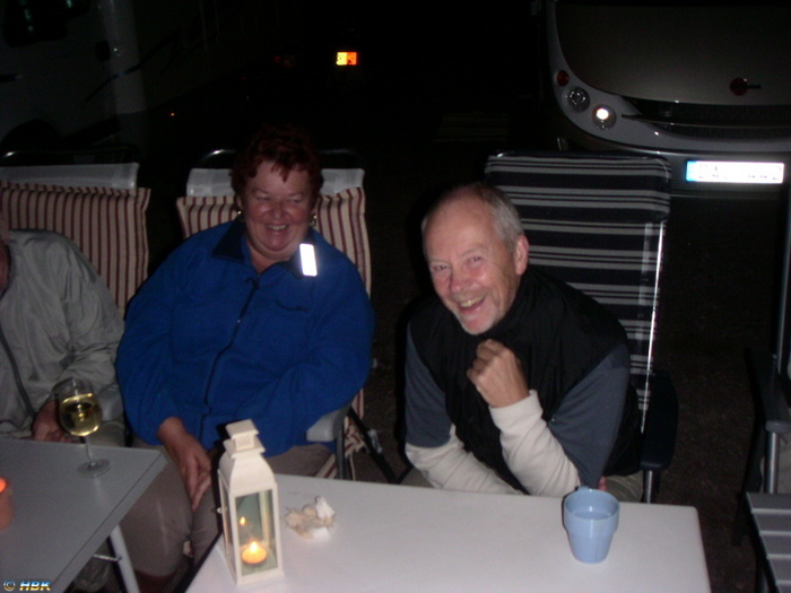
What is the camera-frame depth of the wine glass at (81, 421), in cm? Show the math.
Edge pixels: (66, 379), (101, 473)
Actual size parallel to the image plane ~ 20.0 cm
Size in pixels = sqrt((101 - 66)**2 + (473 - 379)**2) = 100 px
Focal length ~ 870 px
Distance = focal length * actual size / size in pixels = 870 * 20.0 / 100 = 174.0 cm
